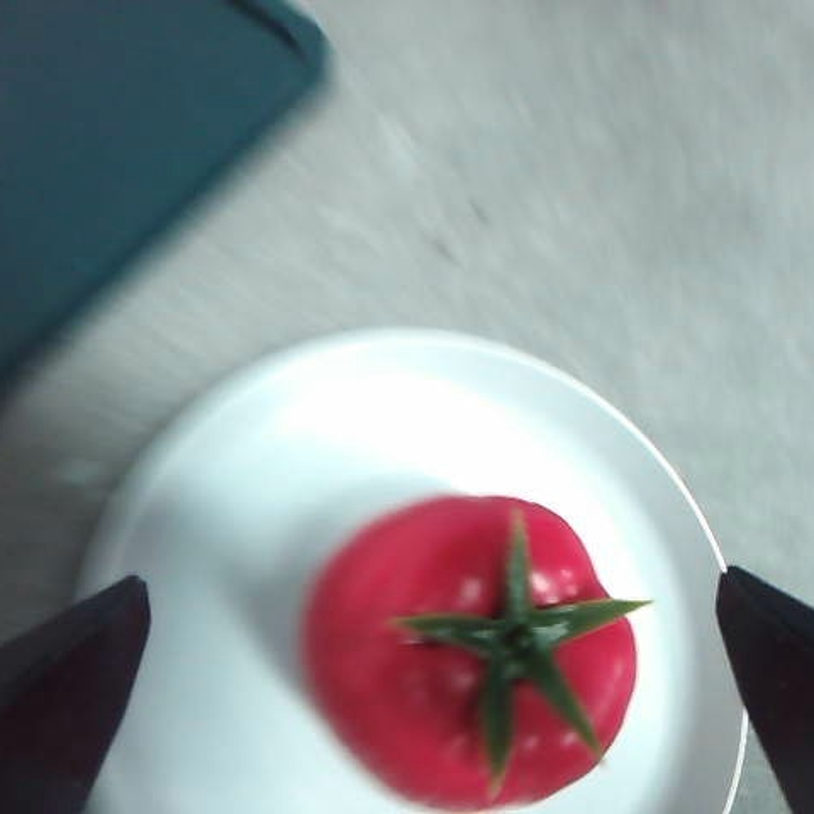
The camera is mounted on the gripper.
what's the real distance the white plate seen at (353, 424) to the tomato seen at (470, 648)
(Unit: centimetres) 10.5
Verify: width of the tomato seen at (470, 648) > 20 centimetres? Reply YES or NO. NO.
